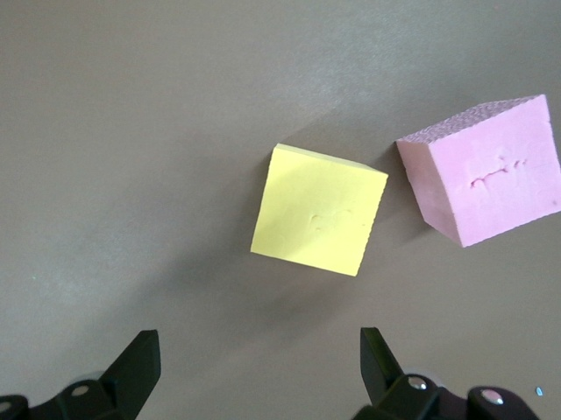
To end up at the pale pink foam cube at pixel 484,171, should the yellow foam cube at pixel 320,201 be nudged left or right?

Right.

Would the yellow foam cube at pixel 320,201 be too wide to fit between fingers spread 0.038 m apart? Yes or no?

Yes.

